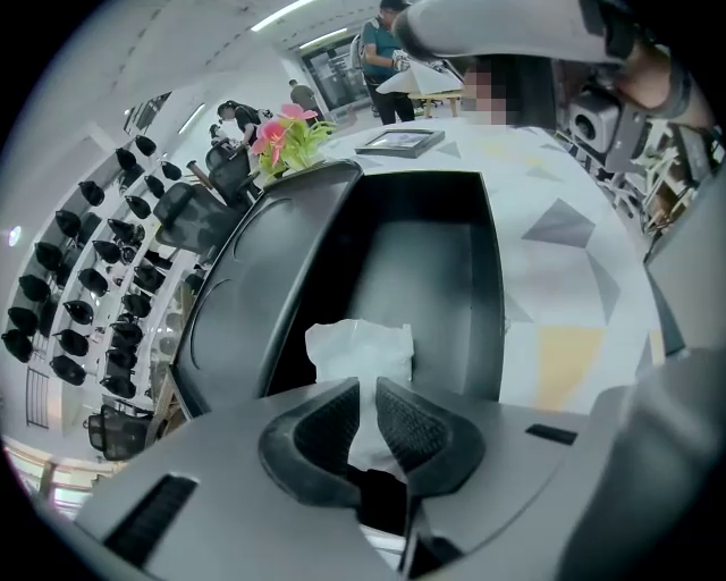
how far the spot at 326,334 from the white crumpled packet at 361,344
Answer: Roughly 2.4 centimeters.
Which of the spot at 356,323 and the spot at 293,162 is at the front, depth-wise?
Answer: The nearer one is the spot at 356,323.
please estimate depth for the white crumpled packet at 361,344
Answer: Somewhere near 10.8 centimeters.
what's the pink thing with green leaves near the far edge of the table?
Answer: it's a bunch of pink flowers, possibly artificial.
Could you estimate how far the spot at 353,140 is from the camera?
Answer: About 37.9 centimeters from the camera.
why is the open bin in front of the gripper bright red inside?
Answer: it isn't red, the open bin is black or dark grey inside.
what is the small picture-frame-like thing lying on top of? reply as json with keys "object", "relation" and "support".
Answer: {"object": "frame-like thing", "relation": "on", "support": "table"}
